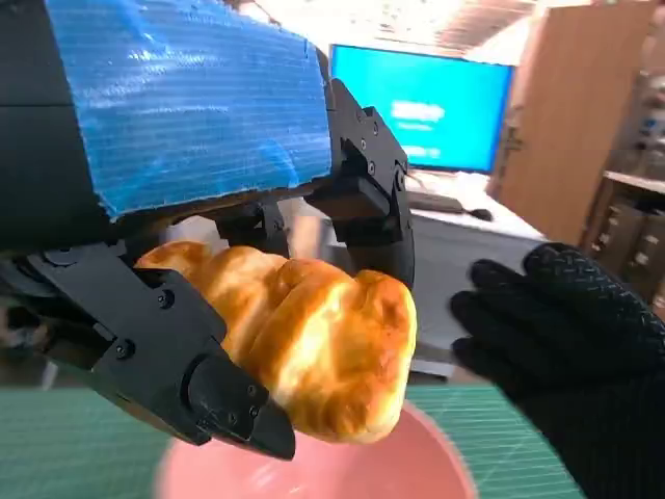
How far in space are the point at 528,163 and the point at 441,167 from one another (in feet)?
6.88

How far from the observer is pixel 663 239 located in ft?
8.45

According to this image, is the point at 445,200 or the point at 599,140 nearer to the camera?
the point at 445,200

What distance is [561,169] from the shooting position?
3.05 meters

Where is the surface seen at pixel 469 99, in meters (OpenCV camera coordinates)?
(0.452, -0.502, 1.329)

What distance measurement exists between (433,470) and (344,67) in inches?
48.19

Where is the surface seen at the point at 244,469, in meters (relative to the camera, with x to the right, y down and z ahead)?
(-0.068, 0.171, 0.318)

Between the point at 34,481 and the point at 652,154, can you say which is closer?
the point at 34,481

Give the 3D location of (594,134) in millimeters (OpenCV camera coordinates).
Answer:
(1907, -851, 2917)

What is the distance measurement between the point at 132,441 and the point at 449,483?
0.29m

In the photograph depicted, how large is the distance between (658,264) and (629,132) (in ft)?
3.15

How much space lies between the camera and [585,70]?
2.85 m

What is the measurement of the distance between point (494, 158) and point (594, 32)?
7.265 ft

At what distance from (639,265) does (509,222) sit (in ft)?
6.96

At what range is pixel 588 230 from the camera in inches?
121.50

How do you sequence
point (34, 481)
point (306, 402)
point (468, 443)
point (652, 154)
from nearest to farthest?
point (306, 402)
point (34, 481)
point (468, 443)
point (652, 154)

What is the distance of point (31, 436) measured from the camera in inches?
14.55

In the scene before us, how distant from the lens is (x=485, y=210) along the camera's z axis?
1.33m

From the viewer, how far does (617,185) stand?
2928mm

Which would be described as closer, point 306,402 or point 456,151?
point 306,402

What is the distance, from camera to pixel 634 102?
9.159 ft

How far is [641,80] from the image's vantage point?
9.010ft

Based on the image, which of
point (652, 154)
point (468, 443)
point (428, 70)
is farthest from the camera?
point (652, 154)
